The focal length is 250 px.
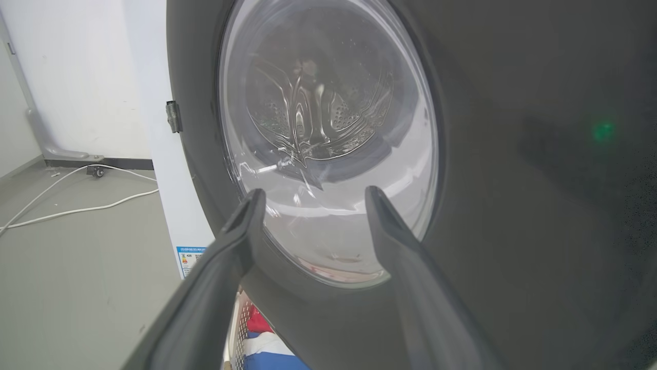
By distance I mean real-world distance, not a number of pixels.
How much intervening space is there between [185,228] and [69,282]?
37.9 centimetres

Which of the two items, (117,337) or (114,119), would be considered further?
(114,119)

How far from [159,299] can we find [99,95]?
2.591ft

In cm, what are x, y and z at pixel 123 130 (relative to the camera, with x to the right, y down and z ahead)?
(-79.1, -18.6, 96.3)

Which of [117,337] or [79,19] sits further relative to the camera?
[79,19]

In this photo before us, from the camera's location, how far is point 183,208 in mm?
497

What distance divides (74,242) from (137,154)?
1.430 ft

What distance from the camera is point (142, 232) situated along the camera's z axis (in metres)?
0.760

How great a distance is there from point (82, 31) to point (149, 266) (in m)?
0.795

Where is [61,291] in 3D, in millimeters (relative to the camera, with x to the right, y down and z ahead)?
(-633, 273, 567)

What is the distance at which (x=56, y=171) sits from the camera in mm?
960

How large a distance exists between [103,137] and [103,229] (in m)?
0.425

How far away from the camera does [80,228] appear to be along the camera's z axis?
0.744 m

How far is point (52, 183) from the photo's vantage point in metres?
0.905

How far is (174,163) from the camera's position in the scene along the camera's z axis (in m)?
0.445

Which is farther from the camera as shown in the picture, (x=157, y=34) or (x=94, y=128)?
(x=94, y=128)

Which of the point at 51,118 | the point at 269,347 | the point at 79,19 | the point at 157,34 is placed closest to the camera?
the point at 157,34

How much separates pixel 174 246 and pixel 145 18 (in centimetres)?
43.4

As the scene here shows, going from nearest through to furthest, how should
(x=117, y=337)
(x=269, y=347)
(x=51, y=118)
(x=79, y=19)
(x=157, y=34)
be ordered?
(x=157, y=34), (x=269, y=347), (x=117, y=337), (x=79, y=19), (x=51, y=118)

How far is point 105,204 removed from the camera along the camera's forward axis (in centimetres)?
85.0

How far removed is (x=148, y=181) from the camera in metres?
0.989

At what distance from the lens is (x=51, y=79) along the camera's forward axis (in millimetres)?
825

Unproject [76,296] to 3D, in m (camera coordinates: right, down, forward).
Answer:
(-0.591, 0.281, 0.565)
